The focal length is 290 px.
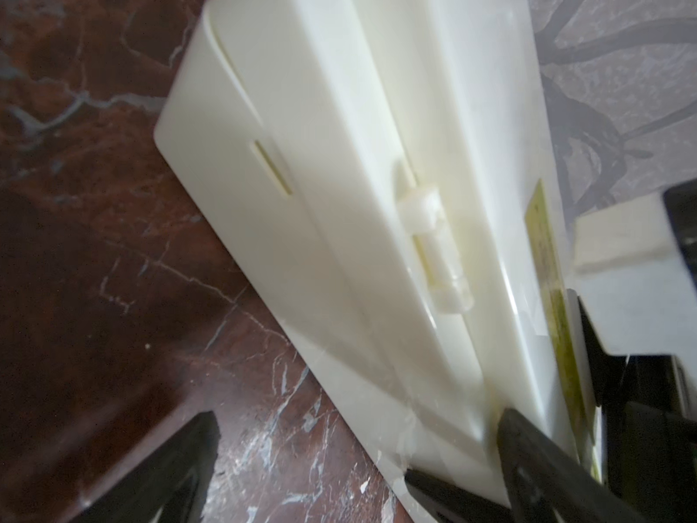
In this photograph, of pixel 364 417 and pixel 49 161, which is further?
pixel 364 417

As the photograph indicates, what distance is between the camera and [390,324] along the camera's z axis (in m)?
0.086

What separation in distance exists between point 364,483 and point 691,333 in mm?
164

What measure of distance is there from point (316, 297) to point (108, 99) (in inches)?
3.57

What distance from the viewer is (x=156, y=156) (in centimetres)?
10.6

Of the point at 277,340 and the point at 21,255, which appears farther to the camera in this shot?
the point at 277,340

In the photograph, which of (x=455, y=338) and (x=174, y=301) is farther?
(x=174, y=301)

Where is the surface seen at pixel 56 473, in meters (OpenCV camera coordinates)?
(-0.084, 0.057, 0.087)

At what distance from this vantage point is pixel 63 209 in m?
0.089

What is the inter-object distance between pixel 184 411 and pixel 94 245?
0.061m

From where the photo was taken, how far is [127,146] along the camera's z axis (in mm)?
100

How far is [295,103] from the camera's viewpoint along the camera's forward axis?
6.1cm

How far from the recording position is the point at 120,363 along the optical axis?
0.097m

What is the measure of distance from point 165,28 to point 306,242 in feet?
0.311

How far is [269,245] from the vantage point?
0.099 metres

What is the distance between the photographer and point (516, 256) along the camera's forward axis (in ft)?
0.256

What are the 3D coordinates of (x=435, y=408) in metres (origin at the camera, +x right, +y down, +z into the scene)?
(0.029, 0.046, 0.098)
